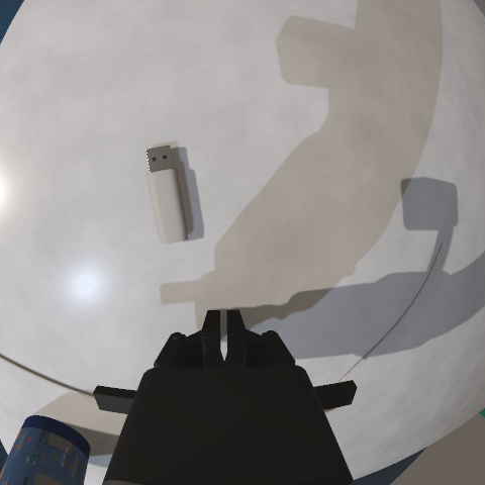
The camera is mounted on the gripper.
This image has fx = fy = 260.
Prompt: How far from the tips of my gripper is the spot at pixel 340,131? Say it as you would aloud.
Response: One hundred thirty-nine millimetres

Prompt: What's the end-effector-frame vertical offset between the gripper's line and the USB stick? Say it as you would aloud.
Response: Up seventy-seven millimetres

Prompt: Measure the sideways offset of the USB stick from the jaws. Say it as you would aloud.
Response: Left twenty-seven millimetres

